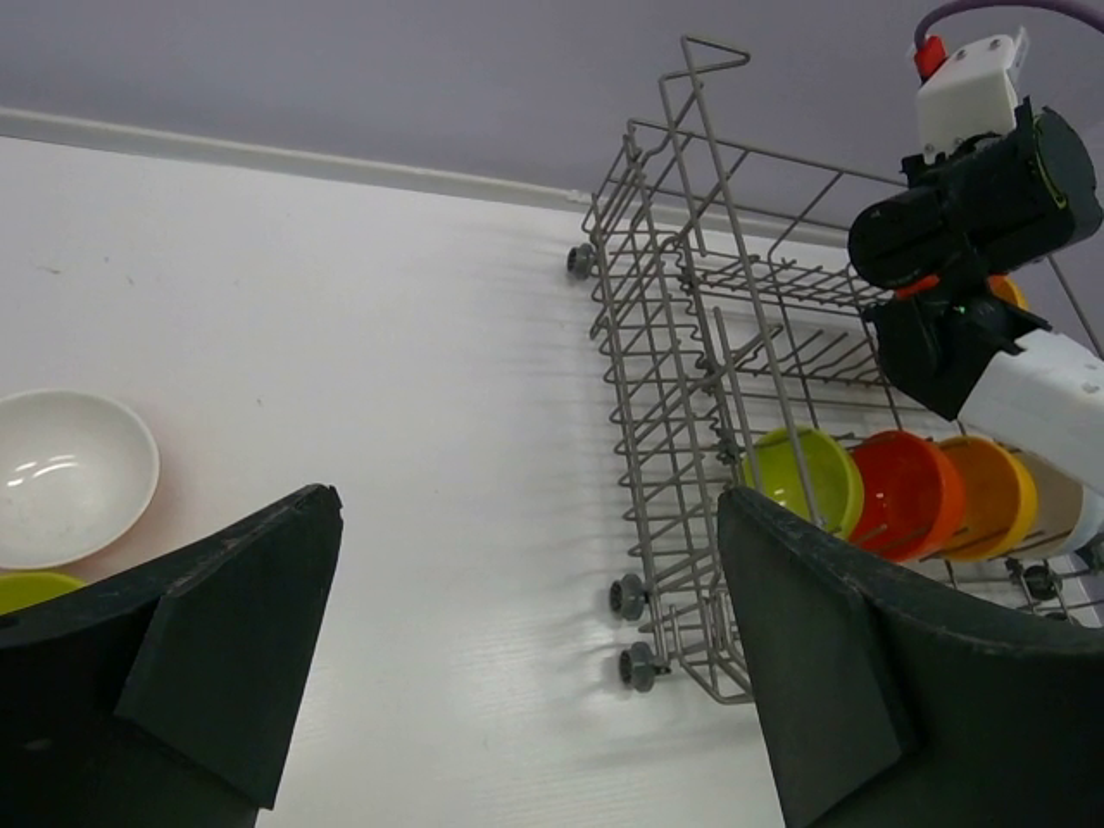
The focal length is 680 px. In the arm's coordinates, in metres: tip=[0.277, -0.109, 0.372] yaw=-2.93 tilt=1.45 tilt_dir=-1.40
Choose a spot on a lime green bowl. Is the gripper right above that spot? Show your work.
Lime green bowl: pixel (834, 473)
Spot straight below the gripper: (371, 722)
Gap right in the picture ≈ 0.315 m
Gap up in the picture ≈ 0.178 m
Picture right, in the arm's axes = (cos(yaw), sin(yaw)) = (cos(-2.93), sin(-2.93)) = (-0.978, -0.210)
Picture up, in the arm's axes = (-sin(yaw), cos(yaw)) = (0.210, -0.978)
Move = gap right × picture right + gap up × picture up = 0.315 × (-0.978, -0.210) + 0.178 × (0.210, -0.978) = (-0.271, -0.240) m
Goal = tip + move = (0.277, -0.109) + (-0.271, -0.240) = (0.006, -0.349) m
Length of the move = √((-0.271)² + (-0.240)²) = 0.362 m
Lined up (within 0.02 m)? 0.362 ≥ 0.02, so no
